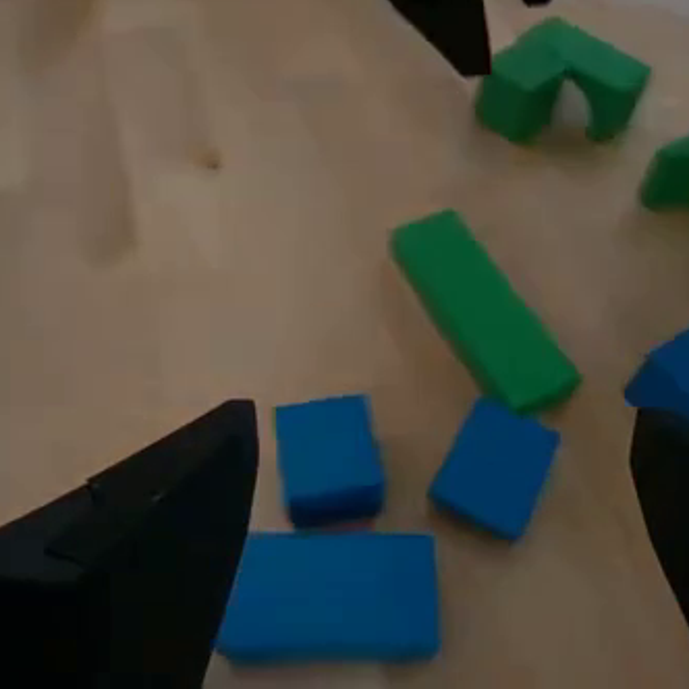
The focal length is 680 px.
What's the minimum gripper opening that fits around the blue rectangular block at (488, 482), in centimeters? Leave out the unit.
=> 3
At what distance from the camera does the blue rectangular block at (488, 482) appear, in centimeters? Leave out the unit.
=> 21
